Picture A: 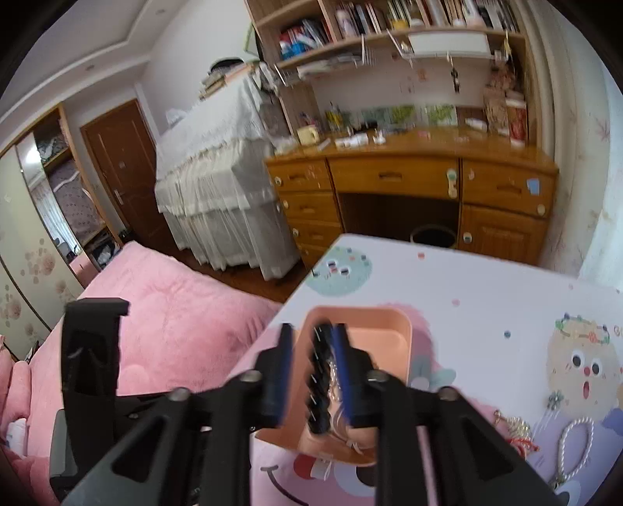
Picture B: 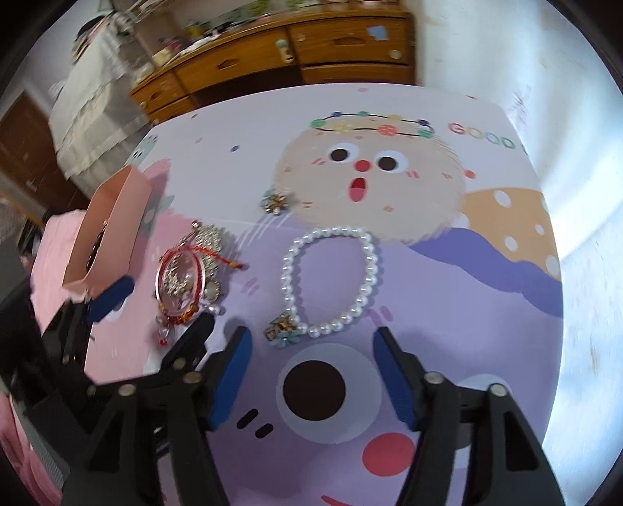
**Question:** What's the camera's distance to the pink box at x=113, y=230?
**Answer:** 19.9 cm

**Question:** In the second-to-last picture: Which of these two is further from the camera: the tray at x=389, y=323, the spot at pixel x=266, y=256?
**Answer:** the spot at pixel x=266, y=256

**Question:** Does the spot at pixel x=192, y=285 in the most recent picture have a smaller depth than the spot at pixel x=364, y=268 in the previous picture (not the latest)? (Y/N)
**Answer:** Y

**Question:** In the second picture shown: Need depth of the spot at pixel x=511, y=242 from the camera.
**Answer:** 13.7 cm

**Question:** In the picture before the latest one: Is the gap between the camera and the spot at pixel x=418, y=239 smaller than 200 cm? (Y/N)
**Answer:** Y

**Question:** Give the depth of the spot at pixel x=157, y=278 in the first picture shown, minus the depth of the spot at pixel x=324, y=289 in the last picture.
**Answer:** 71.5 cm

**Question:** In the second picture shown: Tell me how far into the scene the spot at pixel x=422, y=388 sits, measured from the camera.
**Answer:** 6.8 cm

